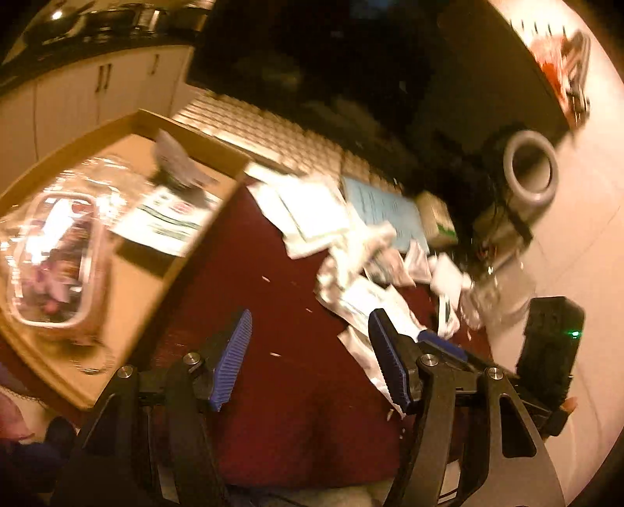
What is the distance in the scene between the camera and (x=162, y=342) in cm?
13.8

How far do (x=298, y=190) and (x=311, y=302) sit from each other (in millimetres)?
150

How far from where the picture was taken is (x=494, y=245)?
16.02 inches

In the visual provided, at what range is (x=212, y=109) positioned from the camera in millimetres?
308

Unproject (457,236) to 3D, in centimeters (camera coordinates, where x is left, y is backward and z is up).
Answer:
(-29.1, -40.9, 3.9)

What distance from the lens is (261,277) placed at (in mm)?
217

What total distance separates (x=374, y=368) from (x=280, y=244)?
15.8 cm

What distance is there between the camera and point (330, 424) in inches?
6.10

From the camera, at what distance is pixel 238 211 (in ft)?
0.839

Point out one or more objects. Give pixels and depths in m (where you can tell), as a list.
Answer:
- clear zip pouch (54, 257)
- crinkled clear bag (98, 176)
- shallow cardboard box (179, 263): 0.148 m
- dark monitor (350, 58): 0.279 m
- pale keyboard (273, 137): 0.339 m
- dark red table (297, 323): 0.205 m

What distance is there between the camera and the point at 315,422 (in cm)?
15.2

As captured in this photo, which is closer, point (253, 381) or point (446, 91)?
point (253, 381)

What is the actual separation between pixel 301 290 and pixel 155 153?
20.1 centimetres

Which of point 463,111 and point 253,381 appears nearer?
point 253,381

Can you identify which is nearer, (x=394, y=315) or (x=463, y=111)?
(x=394, y=315)

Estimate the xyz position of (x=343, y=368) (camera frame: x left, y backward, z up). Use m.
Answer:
(-0.030, -0.196, -0.099)

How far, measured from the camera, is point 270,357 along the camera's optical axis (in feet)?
0.565

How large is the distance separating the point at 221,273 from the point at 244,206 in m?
0.099
